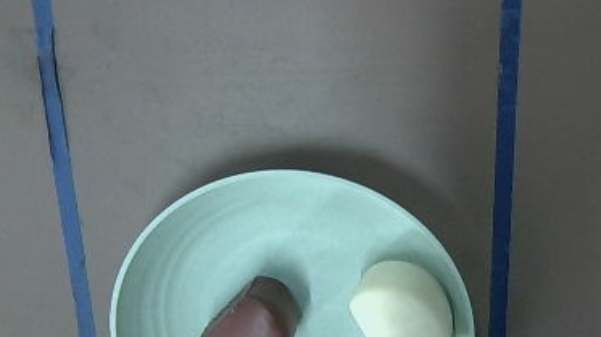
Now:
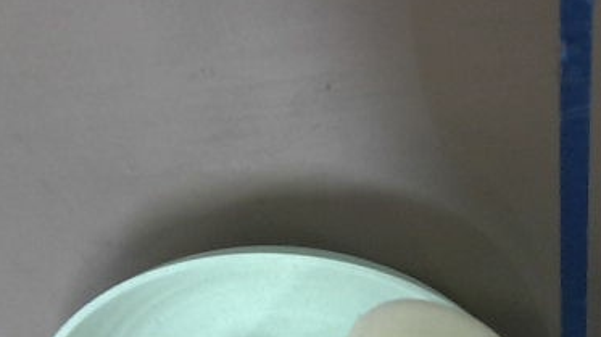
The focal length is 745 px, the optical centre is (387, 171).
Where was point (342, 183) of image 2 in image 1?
[356, 143]
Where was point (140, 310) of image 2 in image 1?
[208, 220]
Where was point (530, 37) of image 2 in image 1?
[481, 59]
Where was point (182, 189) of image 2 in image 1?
[252, 136]
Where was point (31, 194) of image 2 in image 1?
[152, 129]
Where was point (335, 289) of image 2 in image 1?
[341, 219]
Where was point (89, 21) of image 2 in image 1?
[218, 19]
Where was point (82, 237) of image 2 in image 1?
[179, 164]
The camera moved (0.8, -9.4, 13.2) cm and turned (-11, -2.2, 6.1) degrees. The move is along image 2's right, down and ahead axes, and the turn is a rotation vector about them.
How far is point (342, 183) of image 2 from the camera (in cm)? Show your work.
Same point in image 1: (356, 143)
Lens distortion: small
Without the rotation = (356, 143) rotated by (11, 2.2, -6.1) degrees = (374, -1)
Shift in y = -1 - 183 = -184 px
Pixels from centre = -1 - 171 = -172 px
Depth = (focal length * move down - pixels from centre * move ahead) / shift = (745 * (-9.4) - (-172) * 13.2) / (-184) = (-7003 - (-2270.4)) / (-184) = -4732.6 / (-184) = 25.7 cm
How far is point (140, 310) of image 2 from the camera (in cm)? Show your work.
Same point in image 1: (208, 220)
Lens distortion: small
Without the rotation = (208, 220) rotated by (11, 2.2, -6.1) degrees = (236, 94)
Shift in y = 94 - 310 = -216 px
Pixels from centre = 94 - 171 = -77 px
Depth = (focal length * move down - pixels from centre * move ahead) / shift = (745 * (-9.4) - (-77) * 13.2) / (-216) = (-7003 - (-1016.4)) / (-216) = -5986.6 / (-216) = 27.7 cm
